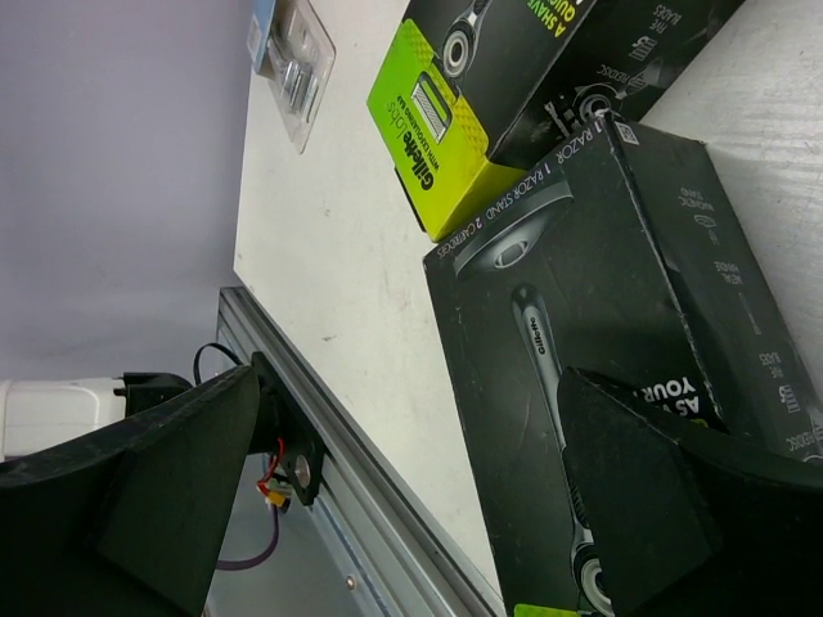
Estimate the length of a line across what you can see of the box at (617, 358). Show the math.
Real size ≈ 10.7 cm
Endpoints: (463, 428), (769, 291)
Apparent size = √((769 - 463)² + (428 - 291)²) = 335 px
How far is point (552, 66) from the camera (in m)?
0.15
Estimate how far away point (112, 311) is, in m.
0.68
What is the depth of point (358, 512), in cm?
38.6
